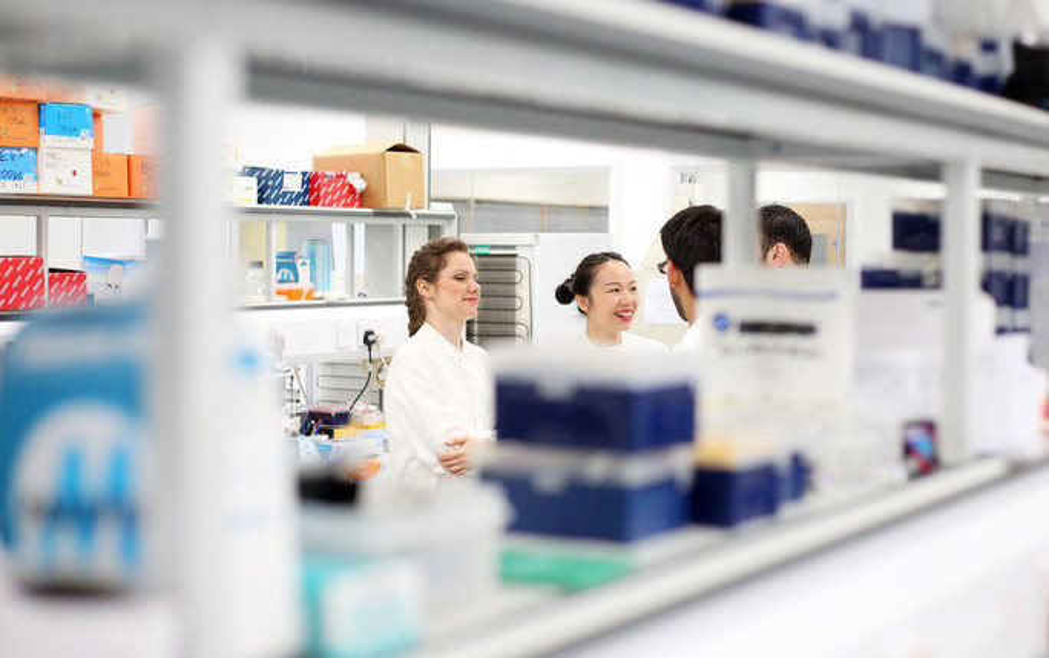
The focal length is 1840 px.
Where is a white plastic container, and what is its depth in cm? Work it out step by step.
Position in the image: (420, 536)
Edges: (302, 525), (499, 543)
Size in the image = sqrt((499 - 302)^2 + (543 - 525)^2) = 198 px
Physical size: about 14.3 cm
Distance from the camera = focal length * physical size / size in the image = 1840 * 14.3 / 198 = 132.9 cm
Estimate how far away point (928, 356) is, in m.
1.876
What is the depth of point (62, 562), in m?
1.214
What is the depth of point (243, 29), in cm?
114.1
